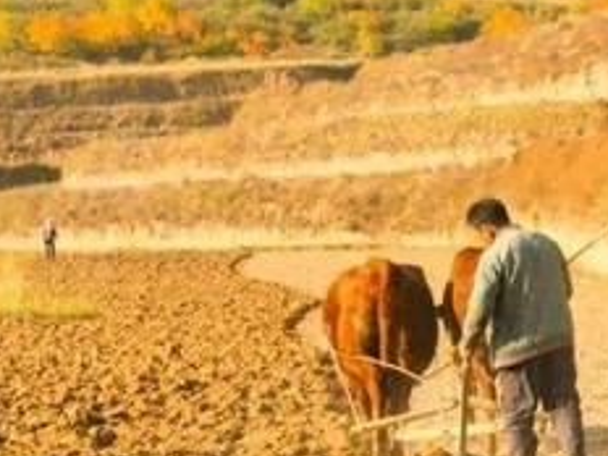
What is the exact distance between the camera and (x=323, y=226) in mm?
56419

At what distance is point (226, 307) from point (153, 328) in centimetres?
355

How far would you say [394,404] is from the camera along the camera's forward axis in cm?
1513

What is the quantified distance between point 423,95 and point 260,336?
139 feet

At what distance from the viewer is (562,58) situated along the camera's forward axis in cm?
6108

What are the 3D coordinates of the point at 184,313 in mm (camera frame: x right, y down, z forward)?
(-1927, 1372, 30706)

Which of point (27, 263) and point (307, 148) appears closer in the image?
point (27, 263)

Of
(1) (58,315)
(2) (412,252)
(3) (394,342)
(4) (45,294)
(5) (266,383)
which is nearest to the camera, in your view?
(3) (394,342)

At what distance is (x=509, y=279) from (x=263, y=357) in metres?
9.73

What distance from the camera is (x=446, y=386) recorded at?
779 inches

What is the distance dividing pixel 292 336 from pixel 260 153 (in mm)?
42350

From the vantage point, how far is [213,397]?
18.7 meters

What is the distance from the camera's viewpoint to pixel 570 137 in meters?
49.8

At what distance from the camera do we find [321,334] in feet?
84.8

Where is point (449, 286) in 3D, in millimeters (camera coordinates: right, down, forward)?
(1182, 477, 15375)

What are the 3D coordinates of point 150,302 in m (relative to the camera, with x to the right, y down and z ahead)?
(-2.74, 1.33, 33.94)

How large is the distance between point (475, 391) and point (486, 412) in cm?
53

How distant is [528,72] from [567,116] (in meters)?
6.08

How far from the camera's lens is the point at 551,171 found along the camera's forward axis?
43749 millimetres

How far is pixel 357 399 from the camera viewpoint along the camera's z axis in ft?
51.1

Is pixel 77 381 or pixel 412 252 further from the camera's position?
pixel 412 252

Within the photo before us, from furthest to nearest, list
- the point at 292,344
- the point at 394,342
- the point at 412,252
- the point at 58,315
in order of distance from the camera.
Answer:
the point at 412,252 → the point at 58,315 → the point at 292,344 → the point at 394,342

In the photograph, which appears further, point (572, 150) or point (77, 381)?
point (572, 150)
